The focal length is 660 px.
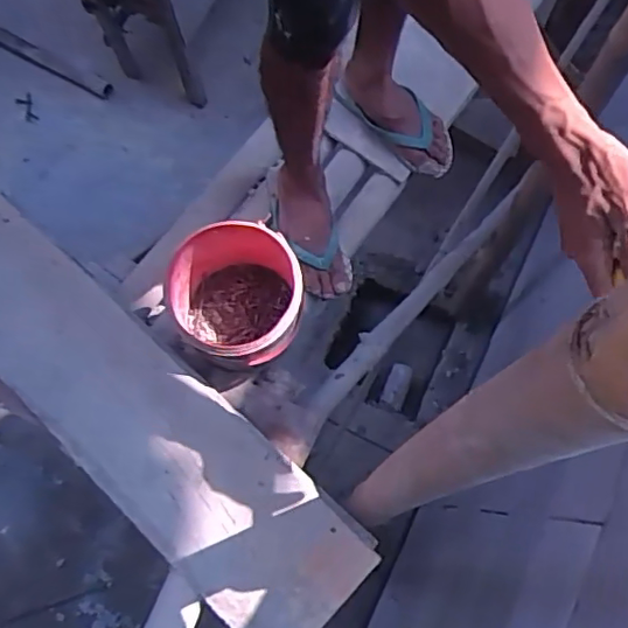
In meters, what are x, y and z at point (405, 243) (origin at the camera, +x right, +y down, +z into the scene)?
(0.338, -0.261, 2.421)

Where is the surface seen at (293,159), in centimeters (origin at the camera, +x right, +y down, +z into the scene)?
(-2.9, -22.1, 93.5)

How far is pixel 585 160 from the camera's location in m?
0.473

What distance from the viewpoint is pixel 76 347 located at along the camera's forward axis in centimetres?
105.1

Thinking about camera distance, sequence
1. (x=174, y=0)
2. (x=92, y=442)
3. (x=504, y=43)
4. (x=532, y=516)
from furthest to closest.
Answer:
(x=174, y=0) > (x=532, y=516) > (x=92, y=442) > (x=504, y=43)

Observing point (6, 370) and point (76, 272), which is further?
point (76, 272)

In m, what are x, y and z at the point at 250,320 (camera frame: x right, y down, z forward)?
(-0.098, 0.010, 1.011)

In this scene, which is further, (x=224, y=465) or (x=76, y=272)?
(x=76, y=272)

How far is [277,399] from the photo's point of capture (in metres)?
0.998

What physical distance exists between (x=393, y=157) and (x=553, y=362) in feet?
2.871

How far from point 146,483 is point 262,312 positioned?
0.306 meters

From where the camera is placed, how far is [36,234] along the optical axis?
1075 mm

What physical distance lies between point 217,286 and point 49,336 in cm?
27.6

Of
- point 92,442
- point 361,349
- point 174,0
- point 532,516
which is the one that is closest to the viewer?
point 92,442

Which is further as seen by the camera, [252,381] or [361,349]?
[361,349]

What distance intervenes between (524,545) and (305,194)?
2.148 ft

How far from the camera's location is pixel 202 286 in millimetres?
1035

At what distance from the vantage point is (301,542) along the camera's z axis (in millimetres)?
817

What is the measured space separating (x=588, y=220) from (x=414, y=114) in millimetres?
664

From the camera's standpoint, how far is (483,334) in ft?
7.410

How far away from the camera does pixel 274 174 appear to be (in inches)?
43.25

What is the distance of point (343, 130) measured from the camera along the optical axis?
44.15 inches

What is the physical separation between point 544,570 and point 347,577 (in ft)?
1.047
